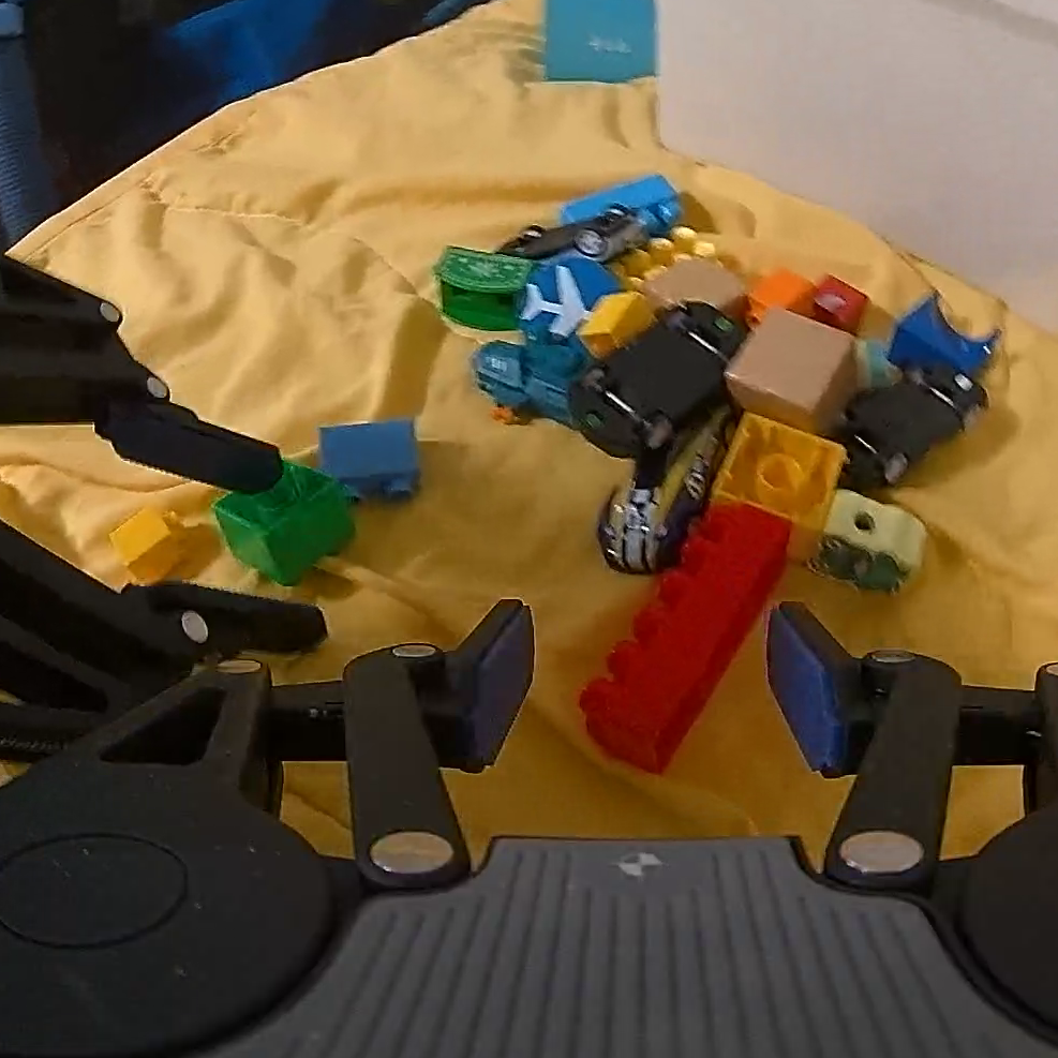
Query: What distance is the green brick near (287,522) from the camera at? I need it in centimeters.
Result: 21.4 cm
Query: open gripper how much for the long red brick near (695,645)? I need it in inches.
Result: 1.0 in
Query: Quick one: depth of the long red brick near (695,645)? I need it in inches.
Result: 7.6 in
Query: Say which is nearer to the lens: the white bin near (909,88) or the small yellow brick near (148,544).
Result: The small yellow brick
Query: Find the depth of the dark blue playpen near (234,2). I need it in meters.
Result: 0.640 m
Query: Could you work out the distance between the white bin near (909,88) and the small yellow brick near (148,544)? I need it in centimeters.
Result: 32.4 cm
